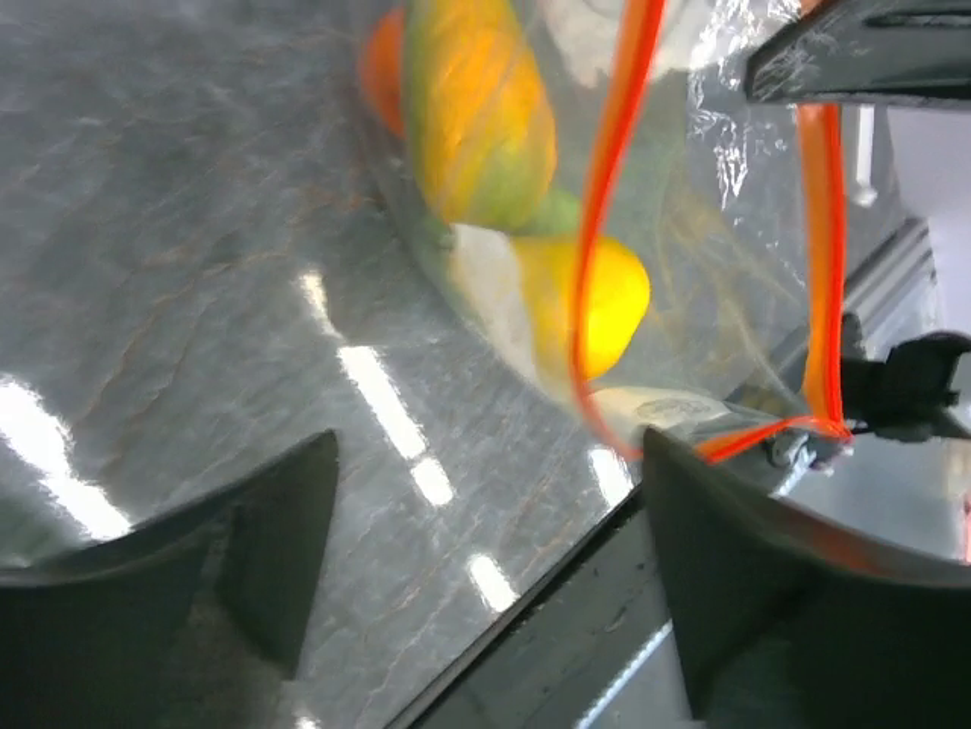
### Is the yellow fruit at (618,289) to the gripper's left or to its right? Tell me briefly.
To grasp the yellow fruit at (618,289), the jaws have to slide right.

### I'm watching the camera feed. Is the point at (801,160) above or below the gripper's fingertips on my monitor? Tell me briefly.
The point at (801,160) appears above the gripper's fingertips in the photo.

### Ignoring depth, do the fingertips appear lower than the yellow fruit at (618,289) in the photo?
Yes.

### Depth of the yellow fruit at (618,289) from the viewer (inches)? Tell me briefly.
Seen from the camera, the yellow fruit at (618,289) lies at a depth of 10.1 in.

